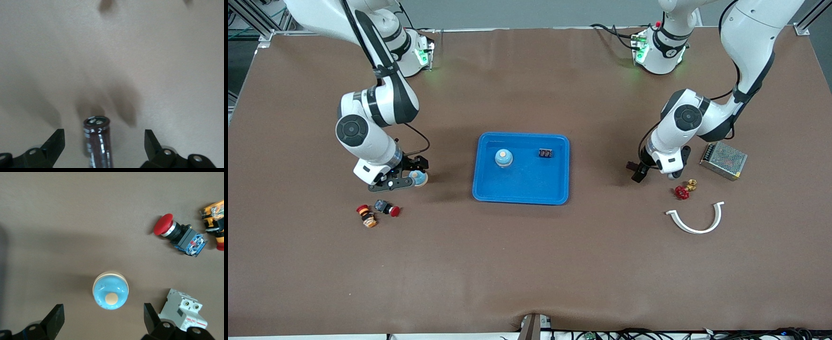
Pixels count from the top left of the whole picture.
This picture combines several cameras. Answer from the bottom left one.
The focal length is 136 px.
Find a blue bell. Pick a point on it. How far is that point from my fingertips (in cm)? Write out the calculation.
Where the fingertips would meet: pixel (103, 305), depth ≈ 16.4 cm
Blue bell: pixel (111, 291), depth ≈ 21.2 cm
Ahead = object depth - fingertip depth = 21.2 - 16.4 = 4.8 cm
Right of the fingertips ≈ 0.8 cm
Down from the fingertips ≈ -0.5 cm
Distance = √(ahead² + right² + down²) = √(4.8² + 0.8² + (-0.5)²) = 4.9 cm
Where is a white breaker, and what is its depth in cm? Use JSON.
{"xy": [183, 310], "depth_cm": 21.0}
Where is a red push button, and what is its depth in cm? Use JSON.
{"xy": [178, 233], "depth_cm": 20.6}
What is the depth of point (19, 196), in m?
0.216
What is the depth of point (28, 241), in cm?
23.0
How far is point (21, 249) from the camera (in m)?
0.233
